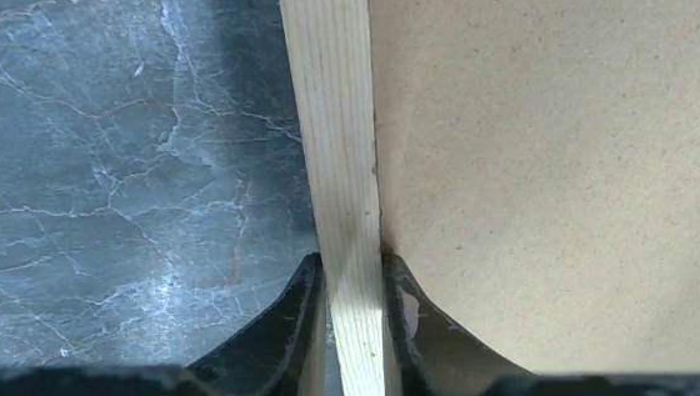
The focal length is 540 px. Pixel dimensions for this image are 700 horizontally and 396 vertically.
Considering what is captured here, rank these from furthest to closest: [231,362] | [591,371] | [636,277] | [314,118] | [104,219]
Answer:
[591,371] → [636,277] → [104,219] → [314,118] → [231,362]

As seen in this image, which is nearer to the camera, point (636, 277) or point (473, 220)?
point (473, 220)

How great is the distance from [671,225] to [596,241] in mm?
25

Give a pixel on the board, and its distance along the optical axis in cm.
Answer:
(624, 123), 14.2 cm

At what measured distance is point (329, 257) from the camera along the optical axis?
0.135 meters

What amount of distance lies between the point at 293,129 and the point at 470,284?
0.276 ft

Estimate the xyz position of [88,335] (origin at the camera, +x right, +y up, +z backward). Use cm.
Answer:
(-8.1, -4.2, -16.8)

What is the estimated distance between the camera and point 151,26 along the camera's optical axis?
108mm

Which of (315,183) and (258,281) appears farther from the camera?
(258,281)

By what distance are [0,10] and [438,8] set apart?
0.086m

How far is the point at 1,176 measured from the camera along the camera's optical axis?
12.6cm

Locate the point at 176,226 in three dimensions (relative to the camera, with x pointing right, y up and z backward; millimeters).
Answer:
(-46, -8, -144)

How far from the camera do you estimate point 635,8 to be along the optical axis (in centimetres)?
12.0

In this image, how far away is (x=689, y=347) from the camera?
8.89 inches

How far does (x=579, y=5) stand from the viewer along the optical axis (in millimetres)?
118

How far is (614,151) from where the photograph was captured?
148 mm

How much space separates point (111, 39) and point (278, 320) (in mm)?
65

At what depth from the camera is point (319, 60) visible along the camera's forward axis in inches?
4.27
